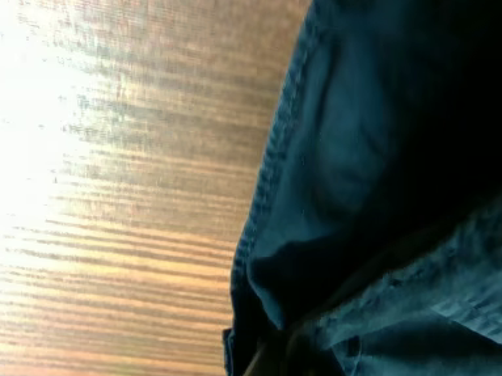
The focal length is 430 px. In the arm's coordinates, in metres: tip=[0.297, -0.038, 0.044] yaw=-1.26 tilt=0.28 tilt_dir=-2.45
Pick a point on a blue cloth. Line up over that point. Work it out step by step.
Blue cloth: at (484, 212)
Where the gripper would land: (283, 222)
Error right in the image: about 0.058 m
Error up in the image: about 0.005 m
Image right, in the arm's axes = (cos(yaw), sin(yaw)) = (cos(-1.26), sin(-1.26)) = (0.306, -0.952)
Image up, in the arm's axes = (-sin(yaw), cos(yaw)) = (0.952, 0.306)
Move = error right * image right + error up * image up = 0.058 * (0.306, -0.952) + 0.005 * (0.952, 0.306) = (0.023, -0.054) m
New position = tip + move = (0.297, -0.038) + (0.023, -0.054) = (0.320, -0.092) m
Distance to move = sqrt(0.023^2 + (-0.054)^2) = 0.059 m
Already lined up (within 0.02 m)? 0.059 >= 0.02, so no
